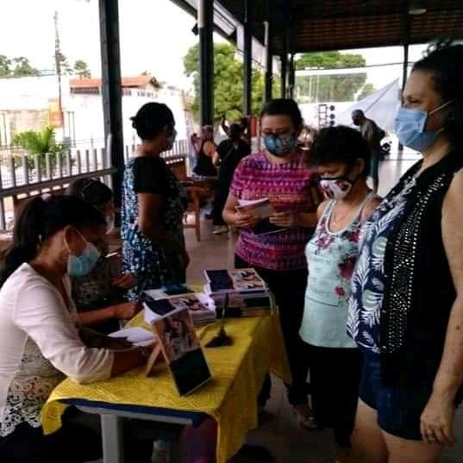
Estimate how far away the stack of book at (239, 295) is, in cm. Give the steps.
Edge pixels: (207, 292), (270, 293)
True span ≈ 21.7 cm
Apparent span = √((270 − 207)² + (293 − 292)²) = 63 px
Focal length ≈ 500 px
Distance from the camera = focal length × true span / apparent span = 500 × 21.7 / 63 = 172.2 cm
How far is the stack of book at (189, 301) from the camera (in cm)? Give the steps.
Edge pixels: (144, 307), (215, 310)
True span ≈ 24.5 cm
Apparent span = √((215 − 144)² + (310 − 307)²) = 71 px
Distance from the camera = focal length × true span / apparent span = 500 × 24.5 / 71 = 172.5 cm
